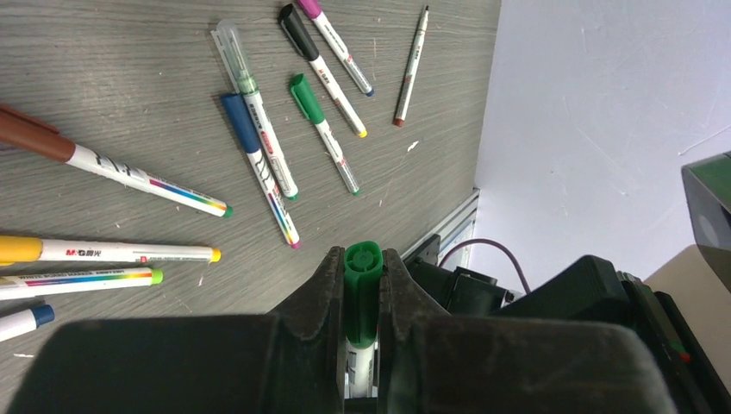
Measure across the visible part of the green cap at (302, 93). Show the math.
Real size ~ 4.0 cm
Edges: (294, 77), (317, 123)
Size in pixels = sqrt((317 - 294)**2 + (123 - 77)**2) = 51 px
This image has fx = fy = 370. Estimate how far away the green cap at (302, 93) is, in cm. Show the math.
Distance from the camera = focal length * real size / size in pixels = 370 * 4.0 / 51 = 29.0 cm
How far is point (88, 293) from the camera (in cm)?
19.8
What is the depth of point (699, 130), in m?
0.548
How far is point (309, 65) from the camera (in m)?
0.289
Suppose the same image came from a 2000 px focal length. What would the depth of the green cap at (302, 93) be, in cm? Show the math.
Distance from the camera = focal length * real size / size in pixels = 2000 * 4.0 / 51 = 156.9 cm
